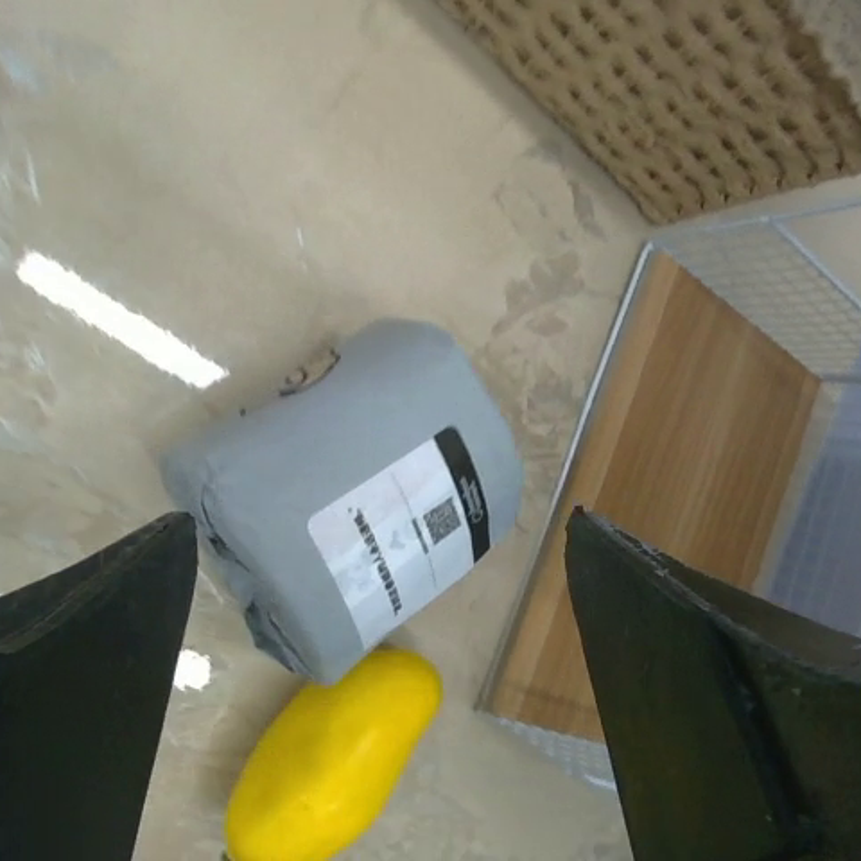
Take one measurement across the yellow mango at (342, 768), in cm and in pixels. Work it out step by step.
Actual size ≈ 6.3 cm
Opposite edges: (270, 727), (389, 795)
Size in the image = sqrt((389 - 270)^2 + (795 - 727)^2) = 137 px
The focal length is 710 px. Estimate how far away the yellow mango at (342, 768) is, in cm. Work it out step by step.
Distance = focal length * actual size / size in the image = 710 * 6.3 / 137 = 32.6 cm
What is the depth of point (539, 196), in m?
0.39
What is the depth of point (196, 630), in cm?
32.3
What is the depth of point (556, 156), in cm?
39.6
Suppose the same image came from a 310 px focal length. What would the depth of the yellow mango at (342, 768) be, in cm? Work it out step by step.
Distance = focal length * actual size / size in the image = 310 * 6.3 / 137 = 14.3 cm
